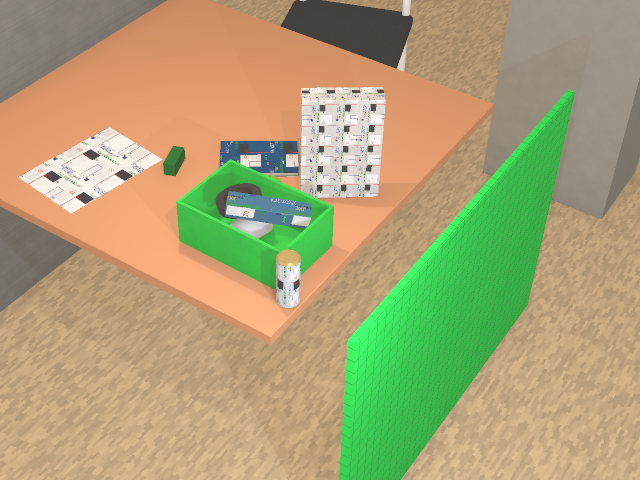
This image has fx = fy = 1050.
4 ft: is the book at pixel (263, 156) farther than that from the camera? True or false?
true
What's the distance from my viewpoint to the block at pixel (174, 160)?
about 8.7 ft
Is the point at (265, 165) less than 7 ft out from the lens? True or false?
false
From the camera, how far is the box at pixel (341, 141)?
about 8.2 ft
